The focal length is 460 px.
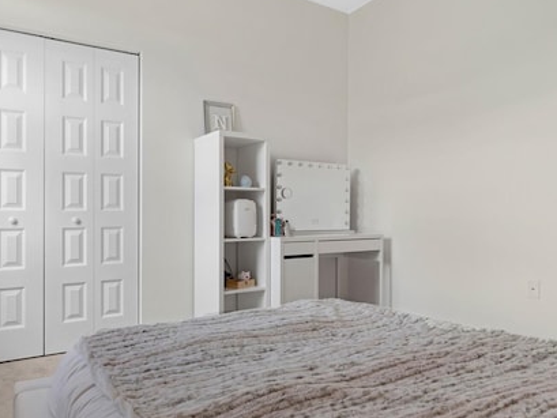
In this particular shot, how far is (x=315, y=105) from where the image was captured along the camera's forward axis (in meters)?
4.05

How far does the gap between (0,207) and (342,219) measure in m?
2.57

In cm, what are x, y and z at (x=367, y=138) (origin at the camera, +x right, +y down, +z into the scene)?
(76, -61, 410)

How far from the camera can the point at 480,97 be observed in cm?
327

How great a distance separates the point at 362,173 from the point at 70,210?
8.06 feet

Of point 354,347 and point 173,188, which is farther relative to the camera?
point 173,188

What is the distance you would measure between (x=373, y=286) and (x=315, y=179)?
101cm

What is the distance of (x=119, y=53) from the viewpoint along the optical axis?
311 cm

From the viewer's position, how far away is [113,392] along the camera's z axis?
96 cm

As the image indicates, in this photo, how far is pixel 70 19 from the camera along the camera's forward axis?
2915mm

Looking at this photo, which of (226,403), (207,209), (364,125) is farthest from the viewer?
(364,125)

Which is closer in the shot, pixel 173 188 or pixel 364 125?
pixel 173 188

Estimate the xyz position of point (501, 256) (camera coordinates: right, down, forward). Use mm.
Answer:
(1445, 317, 3087)

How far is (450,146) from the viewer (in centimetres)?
344

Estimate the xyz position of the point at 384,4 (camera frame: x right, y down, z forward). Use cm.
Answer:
(87, -169, 398)

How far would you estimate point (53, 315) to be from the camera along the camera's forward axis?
2794 mm

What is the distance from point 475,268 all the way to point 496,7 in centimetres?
174

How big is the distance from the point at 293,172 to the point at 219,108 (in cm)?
77

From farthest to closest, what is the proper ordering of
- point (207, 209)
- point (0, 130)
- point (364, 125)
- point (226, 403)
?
point (364, 125) → point (207, 209) → point (0, 130) → point (226, 403)

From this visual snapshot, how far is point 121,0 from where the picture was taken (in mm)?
3120

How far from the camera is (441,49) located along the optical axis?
352 centimetres

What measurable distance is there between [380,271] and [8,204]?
2.73m

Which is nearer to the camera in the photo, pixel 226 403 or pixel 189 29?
pixel 226 403
